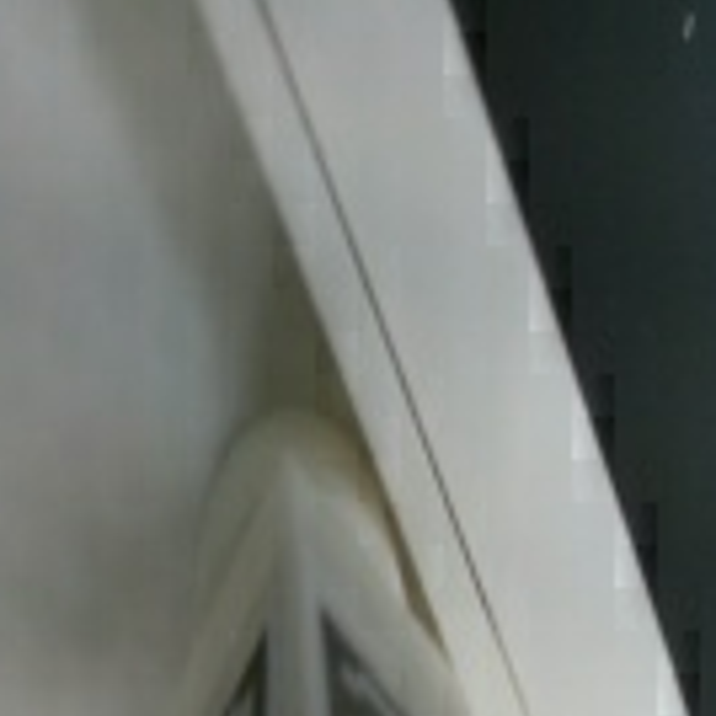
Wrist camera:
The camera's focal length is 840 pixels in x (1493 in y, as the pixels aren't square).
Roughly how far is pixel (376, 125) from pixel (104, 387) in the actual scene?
~2.2in.
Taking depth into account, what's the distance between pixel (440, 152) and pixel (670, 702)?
~2.4in.
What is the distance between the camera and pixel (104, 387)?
~5.5in.
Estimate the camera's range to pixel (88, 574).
~5.7in.
